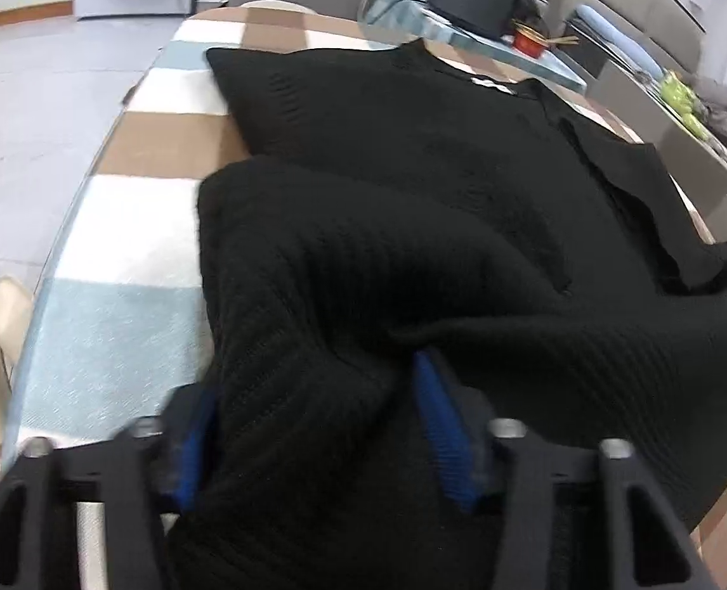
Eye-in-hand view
I need the actual distance from pixel x=319, y=322 to pixel x=11, y=74, not the on-screen one. Reply in plain English.
190.9 centimeters
Compute the depth difference, pixel x=592, y=47 minus pixel x=203, y=395. Reply in plain English.
Estimated 186.7 centimeters.
What is the depth value of pixel x=377, y=309? Reply in plain English.
Roughly 13.8 centimeters from the viewpoint.
Can you see whether pixel x=11, y=74 or pixel x=319, y=322 is farther from the camera? Reply in plain English.
It would be pixel x=11, y=74.
Please compare pixel x=313, y=342 and pixel x=544, y=468 and say which is nearer to the camera. Reply in plain English.
That would be pixel x=544, y=468.
